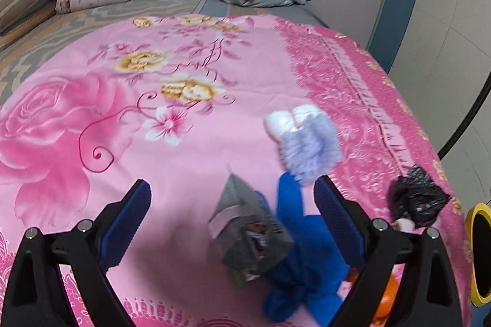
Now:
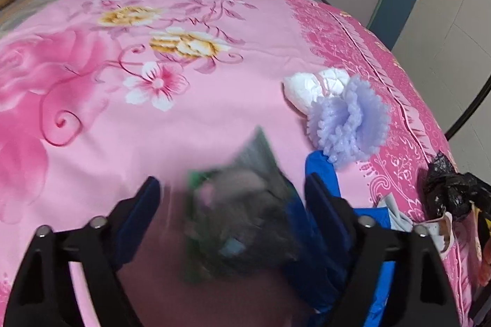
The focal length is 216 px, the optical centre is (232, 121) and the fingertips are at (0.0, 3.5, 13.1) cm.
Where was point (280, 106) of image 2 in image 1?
[262, 137]
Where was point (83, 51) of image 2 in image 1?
[107, 96]
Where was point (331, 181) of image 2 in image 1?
[296, 195]
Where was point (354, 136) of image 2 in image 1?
[315, 160]
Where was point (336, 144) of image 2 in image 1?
[298, 167]
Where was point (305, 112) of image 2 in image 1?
[280, 142]
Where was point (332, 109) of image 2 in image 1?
[295, 141]
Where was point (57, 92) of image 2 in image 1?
[91, 131]
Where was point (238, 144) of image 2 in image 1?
[227, 169]
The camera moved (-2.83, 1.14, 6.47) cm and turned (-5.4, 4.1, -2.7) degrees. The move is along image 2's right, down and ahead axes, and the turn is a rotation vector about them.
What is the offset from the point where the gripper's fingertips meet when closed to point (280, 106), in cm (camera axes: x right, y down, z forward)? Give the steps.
Match in image 1: (262, 137)
Lens distortion: small
With the camera's turn undone = (262, 137) rotated by (5.4, -4.1, 2.7) degrees = (246, 118)
Shift in x = 246 − 280 = -34 px
Pixels from centre = 246 − 232 = 14 px
Depth = (focal length × move right − pixels from centre × move ahead) ÷ shift = (216 × (-2.83) − 14 × 6.47) ÷ (-34) = (-611.28 − 90.58) ÷ (-34) = -701.86 ÷ (-34) = 20.6 cm
Right of the camera = (x − centre x) × depth ÷ focal length = (280 − 232) × 20.6 ÷ 216 = 4.6 cm
Down from the camera = (y − centre y) × depth ÷ focal length = (106 − 121) × 20.6 ÷ 216 = -1.4 cm
From the fingertips = (right, down, depth) − fingertips = (4.6, -1.4, 20.6) − (0.0, 3.5, 13.1) = (4.6, -4.9, 7.5) cm
Between the fingers? no
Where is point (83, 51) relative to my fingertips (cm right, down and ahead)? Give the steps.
Match in image 1: (107, 96)
Lens distortion: too large to triangulate
Depth ≈ 20.8 cm
Right of the camera ≈ -18.3 cm
Down from the camera ≈ -8.7 cm
From the fingertips = (right, down, depth) − fingertips = (-18.3, -8.7, 20.8) − (0.0, 3.5, 13.1) = (-18.3, -12.2, 7.7) cm
Between the fingers? no
